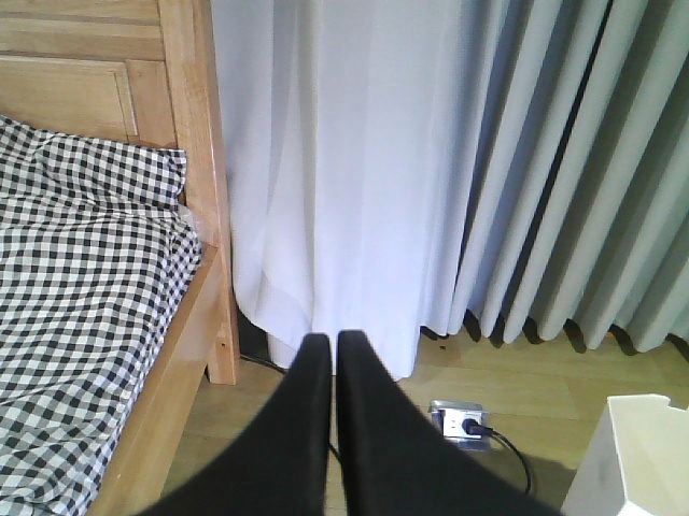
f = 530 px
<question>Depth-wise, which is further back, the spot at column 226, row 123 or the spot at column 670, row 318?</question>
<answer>the spot at column 670, row 318</answer>
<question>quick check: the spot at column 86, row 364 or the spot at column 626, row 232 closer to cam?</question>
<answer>the spot at column 86, row 364</answer>
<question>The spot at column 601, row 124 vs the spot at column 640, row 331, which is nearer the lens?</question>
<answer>the spot at column 601, row 124</answer>
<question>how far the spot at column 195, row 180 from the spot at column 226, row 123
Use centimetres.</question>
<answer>13.1 cm</answer>
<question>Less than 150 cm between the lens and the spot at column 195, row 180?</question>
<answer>yes</answer>
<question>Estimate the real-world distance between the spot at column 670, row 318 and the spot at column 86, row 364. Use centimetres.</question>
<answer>131.8 cm</answer>
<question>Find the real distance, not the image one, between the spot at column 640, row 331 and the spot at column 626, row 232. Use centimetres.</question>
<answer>31.3 cm</answer>
